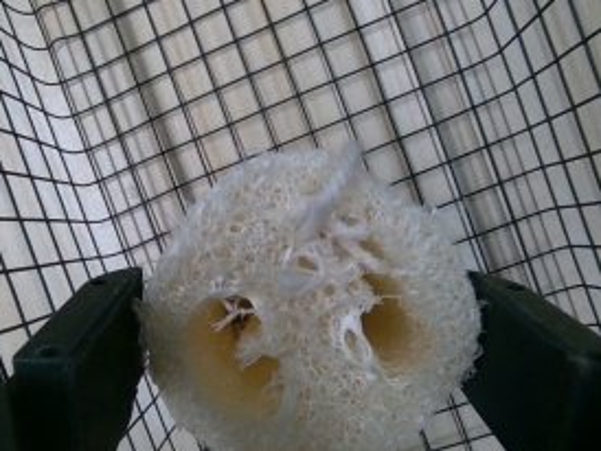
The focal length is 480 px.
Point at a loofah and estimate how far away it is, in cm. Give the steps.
Pixel: (312, 307)
Opposite edges: (200, 439), (407, 204)
Size in pixels = √((407 - 200)² + (439 - 204)²) = 313 px
Physical size ≈ 5.1 cm
Distance = focal length · physical size / size in pixels = 480 · 5.1 / 313 = 7.8 cm
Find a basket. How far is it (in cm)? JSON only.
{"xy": [73, 112], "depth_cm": 17.2}
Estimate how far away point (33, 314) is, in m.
0.180
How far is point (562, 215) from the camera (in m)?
0.154
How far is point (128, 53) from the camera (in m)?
0.168
